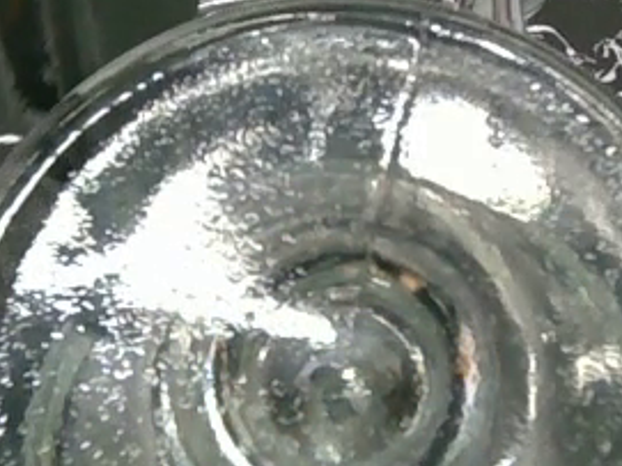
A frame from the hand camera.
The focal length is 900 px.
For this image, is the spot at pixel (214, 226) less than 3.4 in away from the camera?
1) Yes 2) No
1
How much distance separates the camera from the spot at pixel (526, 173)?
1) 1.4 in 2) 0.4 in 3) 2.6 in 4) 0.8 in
3
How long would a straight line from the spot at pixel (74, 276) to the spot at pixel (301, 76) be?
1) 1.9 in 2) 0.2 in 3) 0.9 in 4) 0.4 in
3
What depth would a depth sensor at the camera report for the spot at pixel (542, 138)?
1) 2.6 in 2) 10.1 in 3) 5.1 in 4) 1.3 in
1
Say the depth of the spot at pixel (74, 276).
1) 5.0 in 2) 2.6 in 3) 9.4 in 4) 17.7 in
2
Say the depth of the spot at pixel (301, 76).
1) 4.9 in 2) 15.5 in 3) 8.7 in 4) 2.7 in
4
